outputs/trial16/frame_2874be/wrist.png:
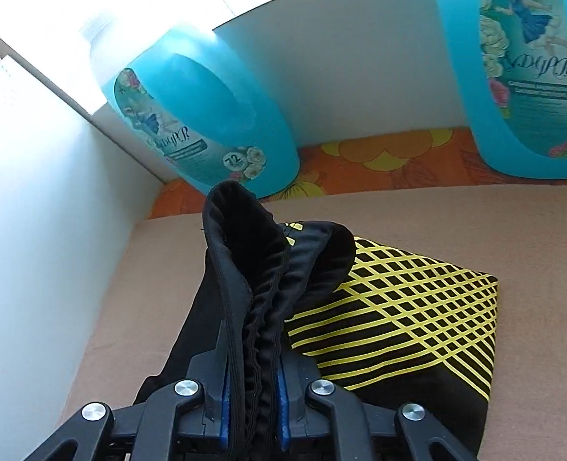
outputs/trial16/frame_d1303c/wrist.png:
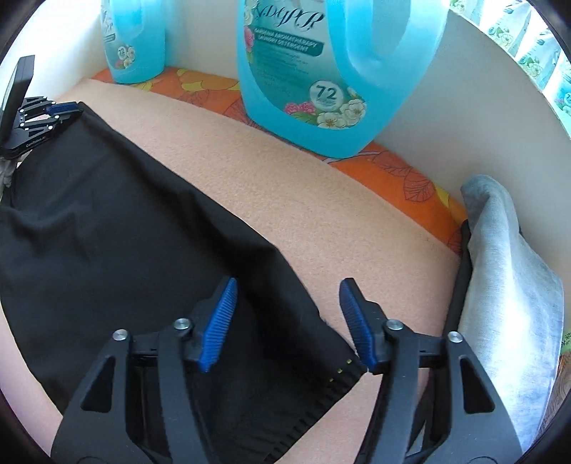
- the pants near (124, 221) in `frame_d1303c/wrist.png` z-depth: 13 centimetres
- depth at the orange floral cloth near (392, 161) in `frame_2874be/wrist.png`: 29 centimetres
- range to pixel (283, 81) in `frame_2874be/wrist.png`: 29 centimetres
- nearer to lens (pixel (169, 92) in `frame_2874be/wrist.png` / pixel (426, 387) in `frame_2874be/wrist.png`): pixel (426, 387) in `frame_2874be/wrist.png`
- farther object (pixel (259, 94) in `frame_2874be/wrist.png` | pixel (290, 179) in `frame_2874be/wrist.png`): pixel (290, 179) in `frame_2874be/wrist.png`
